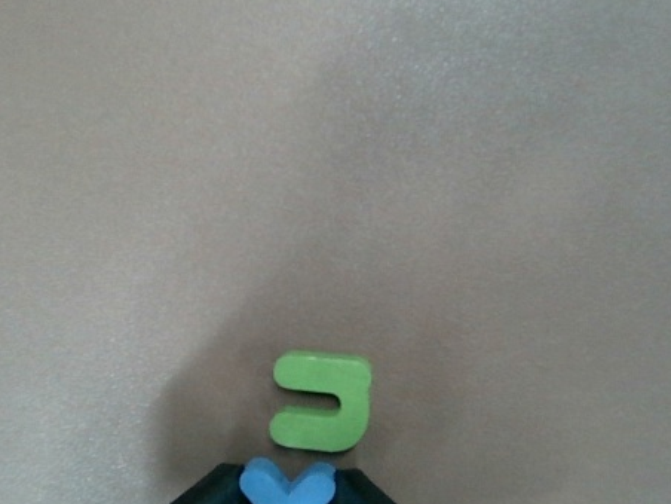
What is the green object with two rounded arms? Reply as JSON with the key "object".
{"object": "U-shaped letter"}
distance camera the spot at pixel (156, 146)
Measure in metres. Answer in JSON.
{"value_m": 0.148}
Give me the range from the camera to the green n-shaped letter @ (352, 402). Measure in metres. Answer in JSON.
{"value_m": 0.137}
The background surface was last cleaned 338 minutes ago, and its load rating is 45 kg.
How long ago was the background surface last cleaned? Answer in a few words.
338 minutes ago
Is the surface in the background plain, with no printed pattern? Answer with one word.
Yes
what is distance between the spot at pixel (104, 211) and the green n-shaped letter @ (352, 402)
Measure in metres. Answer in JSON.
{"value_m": 0.080}
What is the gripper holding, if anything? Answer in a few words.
a blue piece with rounded ends
